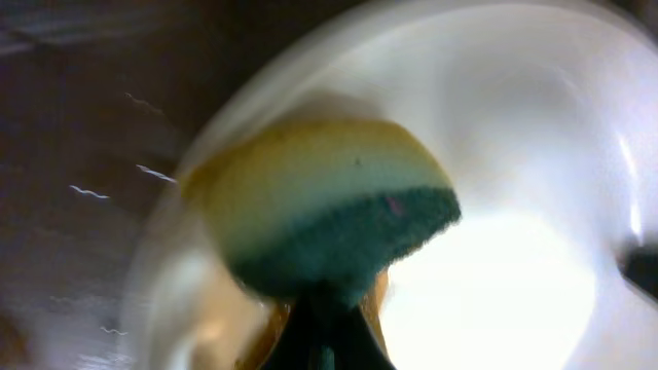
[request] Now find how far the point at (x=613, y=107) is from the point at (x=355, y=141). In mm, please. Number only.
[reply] 92
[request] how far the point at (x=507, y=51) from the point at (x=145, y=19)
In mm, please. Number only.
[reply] 98
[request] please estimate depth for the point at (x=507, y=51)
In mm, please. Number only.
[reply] 99
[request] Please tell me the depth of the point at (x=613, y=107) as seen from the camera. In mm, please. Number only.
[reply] 111
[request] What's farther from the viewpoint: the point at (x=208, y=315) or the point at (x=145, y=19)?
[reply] point at (x=208, y=315)
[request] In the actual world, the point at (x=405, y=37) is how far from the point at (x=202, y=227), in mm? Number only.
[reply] 76
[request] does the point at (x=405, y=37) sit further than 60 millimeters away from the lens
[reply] yes
